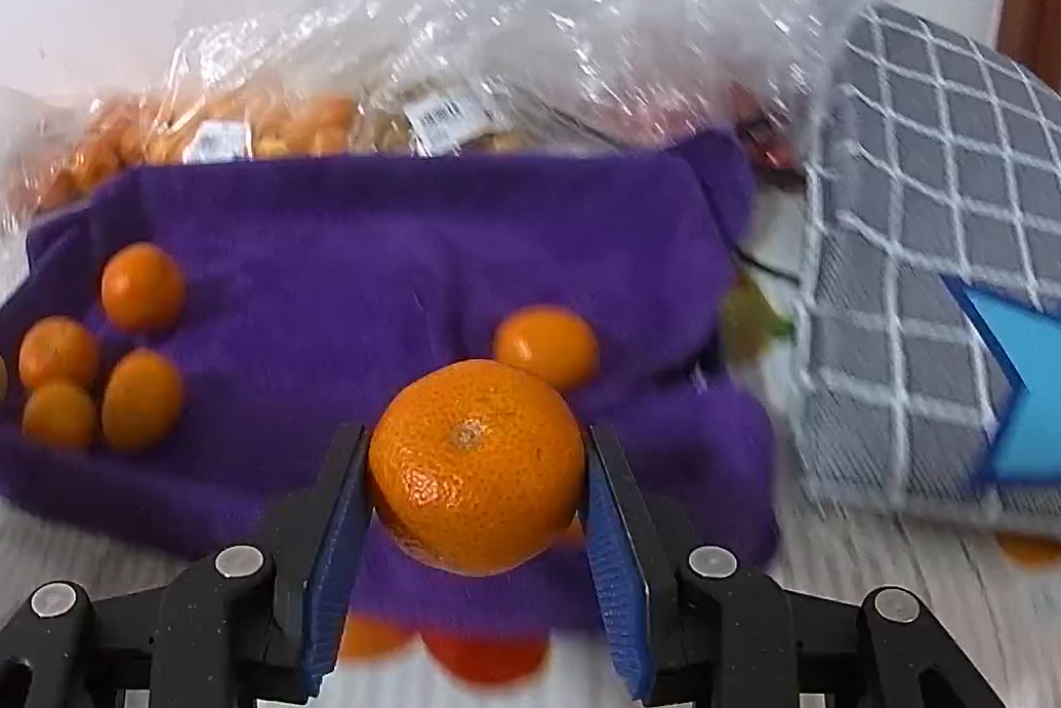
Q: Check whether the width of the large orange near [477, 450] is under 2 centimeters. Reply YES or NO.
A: NO
